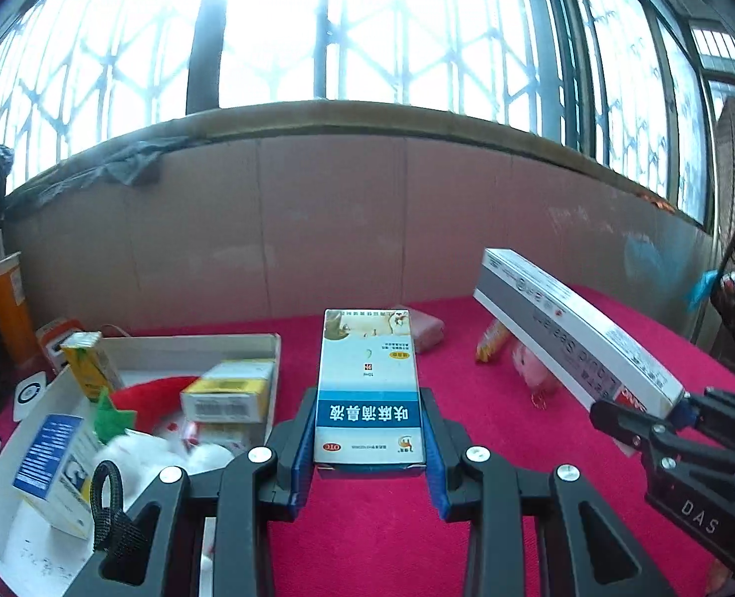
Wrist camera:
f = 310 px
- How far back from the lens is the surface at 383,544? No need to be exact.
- 0.13 metres
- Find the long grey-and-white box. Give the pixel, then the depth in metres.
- 571,329, 0.14 metres
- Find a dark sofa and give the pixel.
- not visible
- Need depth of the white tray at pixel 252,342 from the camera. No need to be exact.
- 0.28 metres
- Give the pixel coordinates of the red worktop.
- 372,538
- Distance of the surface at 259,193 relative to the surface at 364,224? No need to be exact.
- 0.14 metres
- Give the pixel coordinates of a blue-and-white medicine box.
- 367,389
